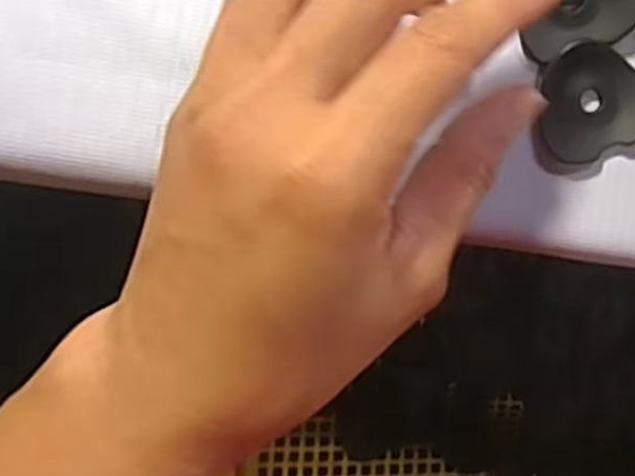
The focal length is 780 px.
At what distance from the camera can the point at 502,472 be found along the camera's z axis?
1.472ft

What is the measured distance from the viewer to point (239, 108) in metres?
0.16

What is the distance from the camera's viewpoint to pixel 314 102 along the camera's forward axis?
163 mm

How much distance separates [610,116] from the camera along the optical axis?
8.51 inches

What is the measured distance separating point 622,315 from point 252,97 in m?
0.34

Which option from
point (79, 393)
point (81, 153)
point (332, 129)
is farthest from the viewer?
point (81, 153)

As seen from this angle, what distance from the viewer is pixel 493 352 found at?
1.469ft

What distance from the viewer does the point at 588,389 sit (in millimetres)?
448

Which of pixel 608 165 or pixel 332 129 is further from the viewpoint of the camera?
pixel 608 165

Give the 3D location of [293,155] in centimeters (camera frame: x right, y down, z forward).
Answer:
(-0.4, -1.6, 15.5)

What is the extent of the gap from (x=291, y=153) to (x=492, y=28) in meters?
0.05

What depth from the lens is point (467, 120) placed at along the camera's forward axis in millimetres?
189

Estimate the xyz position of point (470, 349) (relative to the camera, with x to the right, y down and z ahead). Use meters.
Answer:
(0.087, 0.063, 0.447)

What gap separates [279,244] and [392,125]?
3.2cm

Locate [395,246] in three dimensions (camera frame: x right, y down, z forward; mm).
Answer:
(18, 2, 182)

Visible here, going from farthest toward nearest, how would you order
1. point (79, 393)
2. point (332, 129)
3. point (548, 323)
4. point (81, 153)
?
point (548, 323) > point (81, 153) > point (79, 393) > point (332, 129)

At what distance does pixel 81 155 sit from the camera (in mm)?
230

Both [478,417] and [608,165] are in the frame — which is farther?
[478,417]

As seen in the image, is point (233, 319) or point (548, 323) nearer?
point (233, 319)

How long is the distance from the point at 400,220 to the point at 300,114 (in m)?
0.04

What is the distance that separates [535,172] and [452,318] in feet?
0.76

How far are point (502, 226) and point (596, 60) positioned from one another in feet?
0.18

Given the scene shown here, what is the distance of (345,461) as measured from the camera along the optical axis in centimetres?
44.1
